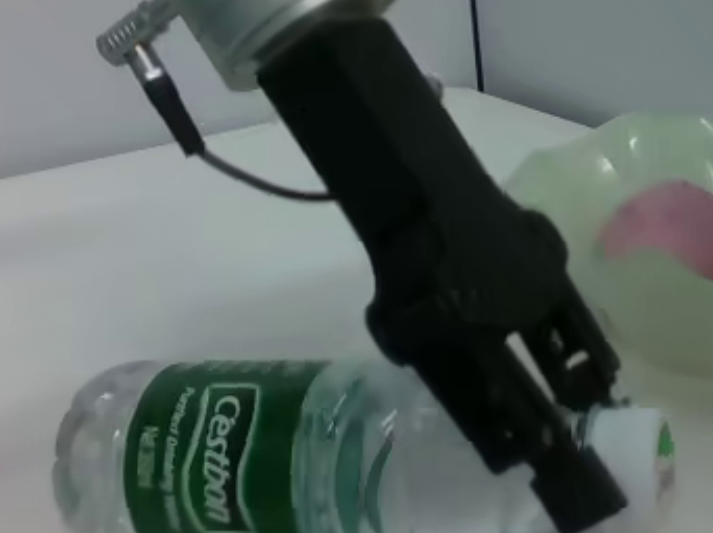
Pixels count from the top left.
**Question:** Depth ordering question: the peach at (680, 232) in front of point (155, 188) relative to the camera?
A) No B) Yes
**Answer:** B) Yes

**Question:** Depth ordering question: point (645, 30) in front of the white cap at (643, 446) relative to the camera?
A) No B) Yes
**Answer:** A) No

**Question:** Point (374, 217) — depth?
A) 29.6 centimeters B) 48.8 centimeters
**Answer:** A) 29.6 centimeters

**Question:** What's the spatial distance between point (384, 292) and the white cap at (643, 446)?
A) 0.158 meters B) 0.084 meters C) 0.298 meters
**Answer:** B) 0.084 meters

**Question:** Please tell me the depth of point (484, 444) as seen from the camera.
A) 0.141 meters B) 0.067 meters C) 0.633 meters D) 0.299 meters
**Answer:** D) 0.299 meters

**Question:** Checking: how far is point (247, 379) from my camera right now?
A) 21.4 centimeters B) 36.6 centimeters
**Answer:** B) 36.6 centimeters

